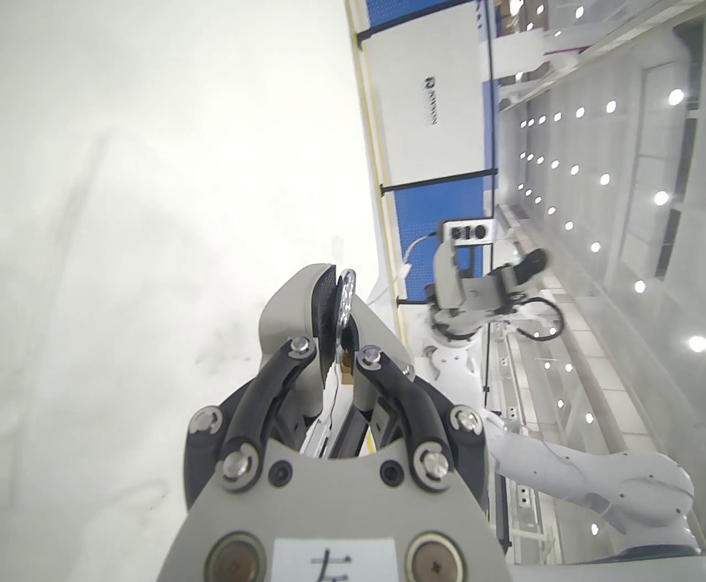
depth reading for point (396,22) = 2.14 m
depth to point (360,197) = 0.53 m
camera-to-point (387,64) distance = 2.34 m
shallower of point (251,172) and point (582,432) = Point (251,172)
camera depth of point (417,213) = 2.97 m
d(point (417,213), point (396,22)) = 1.72 m
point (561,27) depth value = 5.54 m
